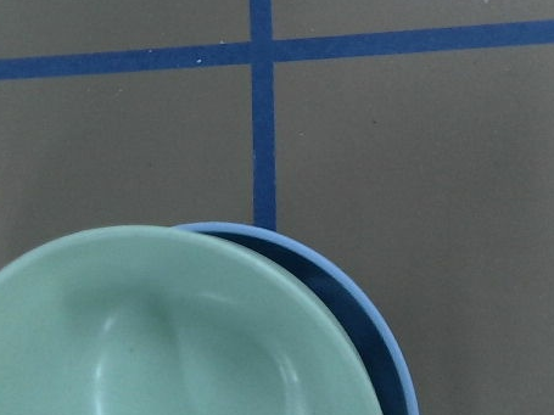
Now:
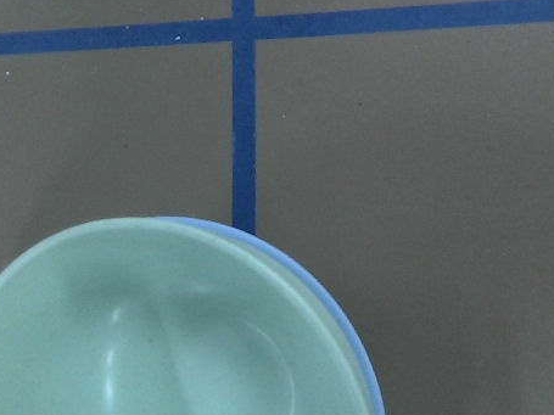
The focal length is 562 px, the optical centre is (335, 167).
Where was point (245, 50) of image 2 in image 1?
[264, 72]
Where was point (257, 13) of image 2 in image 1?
[275, 37]
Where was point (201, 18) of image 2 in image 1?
[221, 42]
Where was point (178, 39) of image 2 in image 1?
[199, 62]
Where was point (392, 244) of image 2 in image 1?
[407, 253]
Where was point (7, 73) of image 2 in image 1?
[34, 96]
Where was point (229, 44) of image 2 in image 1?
[248, 66]
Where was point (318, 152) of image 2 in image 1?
[335, 168]
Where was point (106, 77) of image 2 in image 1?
[130, 98]
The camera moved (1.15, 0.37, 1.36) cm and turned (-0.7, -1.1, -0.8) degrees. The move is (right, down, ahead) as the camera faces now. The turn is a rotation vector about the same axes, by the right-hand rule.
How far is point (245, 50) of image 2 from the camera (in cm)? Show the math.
Same point in image 1: (264, 72)
Lens distortion: small
With the camera's turn undone = (264, 72) rotated by (0.7, 1.1, 0.8) degrees = (276, 64)
Disparity in x = 276 - 245 = 31 px
Pixels from centre = 276 - 335 = -59 px
Depth = (focal length · move right - pixels from centre · move ahead) / disparity = (562 · 1.15 - (-59) · 1.36) / 31 = (646.3 - (-80.24)) / 31 = 726.54 / 31 = 23.4 cm
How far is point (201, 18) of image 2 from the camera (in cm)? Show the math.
Same point in image 1: (221, 42)
Lens distortion: small
With the camera's turn undone = (221, 42) rotated by (0.7, 1.1, 0.8) degrees = (234, 34)
Disparity in x = 234 - 201 = 33 px
Pixels from centre = 234 - 335 = -101 px
Depth = (focal length · move right - pixels from centre · move ahead) / disparity = (562 · 1.15 - (-101) · 1.36) / 33 = (646.3 - (-137.36)) / 33 = 783.66 / 33 = 23.7 cm
